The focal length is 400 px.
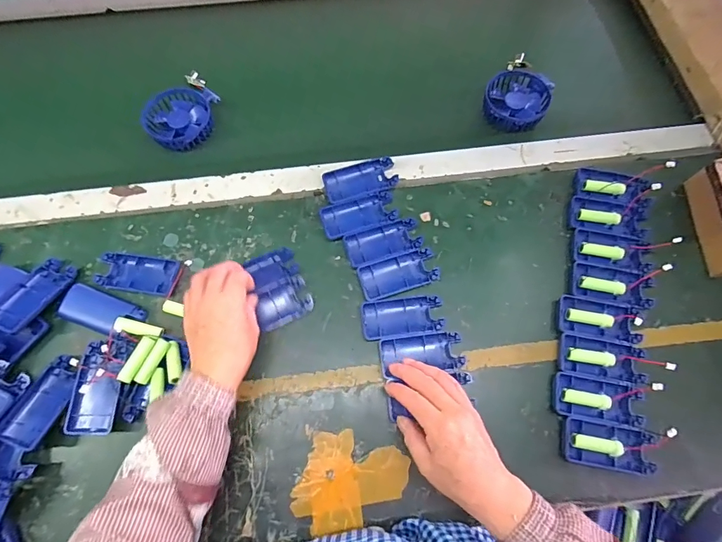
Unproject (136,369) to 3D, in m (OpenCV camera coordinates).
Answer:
(-0.240, 0.105, 0.430)

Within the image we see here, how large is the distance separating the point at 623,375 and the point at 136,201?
0.627m

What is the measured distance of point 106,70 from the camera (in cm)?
74.9

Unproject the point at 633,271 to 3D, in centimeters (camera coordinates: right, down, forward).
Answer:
(32.8, 0.0, 48.5)

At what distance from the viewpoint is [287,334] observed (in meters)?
0.473

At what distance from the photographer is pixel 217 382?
383 mm

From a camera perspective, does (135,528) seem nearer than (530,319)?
Yes

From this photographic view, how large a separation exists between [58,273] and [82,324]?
74 millimetres

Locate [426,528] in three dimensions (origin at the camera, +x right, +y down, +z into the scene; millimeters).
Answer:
(60, 235, 368)

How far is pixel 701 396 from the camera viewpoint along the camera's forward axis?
0.440 metres

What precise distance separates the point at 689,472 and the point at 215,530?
48.7cm

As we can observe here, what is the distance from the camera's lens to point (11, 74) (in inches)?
27.28

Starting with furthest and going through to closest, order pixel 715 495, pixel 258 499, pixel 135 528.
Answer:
pixel 715 495, pixel 258 499, pixel 135 528

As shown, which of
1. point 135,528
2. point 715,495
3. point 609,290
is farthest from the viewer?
point 715,495

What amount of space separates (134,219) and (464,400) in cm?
45.4

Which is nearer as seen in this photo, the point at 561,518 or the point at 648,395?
the point at 561,518

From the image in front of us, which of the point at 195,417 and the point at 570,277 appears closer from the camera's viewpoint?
the point at 195,417

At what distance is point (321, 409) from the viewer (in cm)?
44.6

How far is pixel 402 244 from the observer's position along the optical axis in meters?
0.503

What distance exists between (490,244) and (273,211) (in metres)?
0.283

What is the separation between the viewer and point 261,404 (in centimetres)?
44.8

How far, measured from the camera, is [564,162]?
546 mm

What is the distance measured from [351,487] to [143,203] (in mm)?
431
